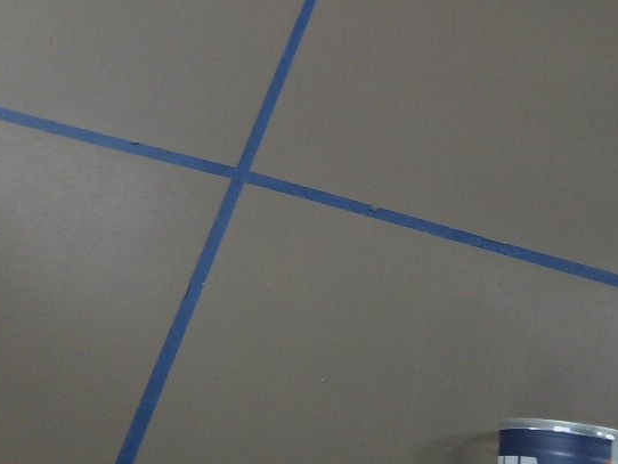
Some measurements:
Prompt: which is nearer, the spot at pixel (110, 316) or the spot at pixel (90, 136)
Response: the spot at pixel (110, 316)

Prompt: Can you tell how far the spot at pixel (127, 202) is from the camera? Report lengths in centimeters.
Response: 38.6 centimeters

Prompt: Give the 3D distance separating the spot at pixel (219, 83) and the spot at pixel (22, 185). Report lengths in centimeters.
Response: 16.5 centimeters

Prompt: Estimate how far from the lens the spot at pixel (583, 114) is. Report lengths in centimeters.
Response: 44.0 centimeters

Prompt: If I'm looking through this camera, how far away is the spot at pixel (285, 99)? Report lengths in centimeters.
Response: 42.9 centimeters

